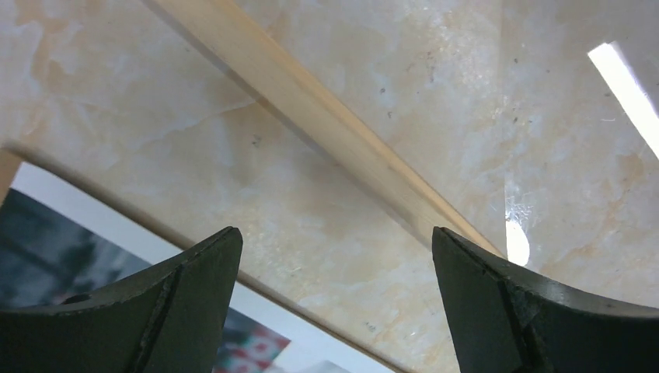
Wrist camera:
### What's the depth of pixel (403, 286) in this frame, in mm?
approx. 202 mm

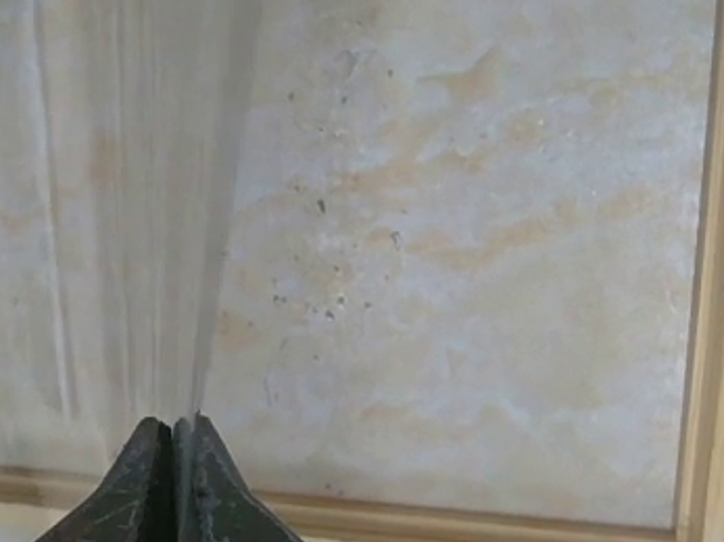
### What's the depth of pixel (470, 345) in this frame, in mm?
approx. 343 mm

